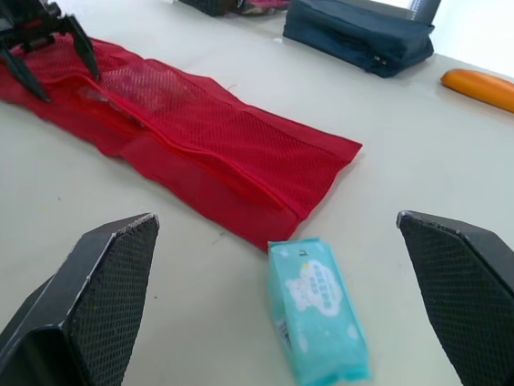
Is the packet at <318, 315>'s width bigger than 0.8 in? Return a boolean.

True

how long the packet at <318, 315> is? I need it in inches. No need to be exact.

around 4 in

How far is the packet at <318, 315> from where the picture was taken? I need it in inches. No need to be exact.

The packet at <318, 315> sits about 8 in away.

